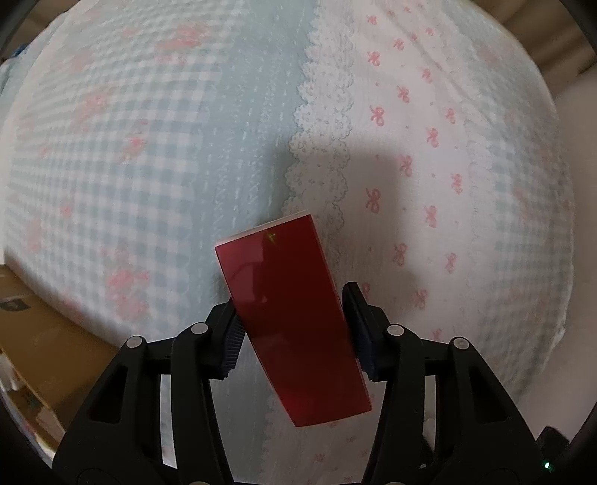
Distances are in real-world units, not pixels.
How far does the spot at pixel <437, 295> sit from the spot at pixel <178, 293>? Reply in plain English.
Roughly 16.8 cm.

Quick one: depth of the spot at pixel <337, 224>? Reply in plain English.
It's roughly 12.6 cm from the lens.

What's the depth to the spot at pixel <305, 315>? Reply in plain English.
It's roughly 8.7 cm from the lens.

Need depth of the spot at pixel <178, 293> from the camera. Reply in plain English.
That's 12.4 cm.

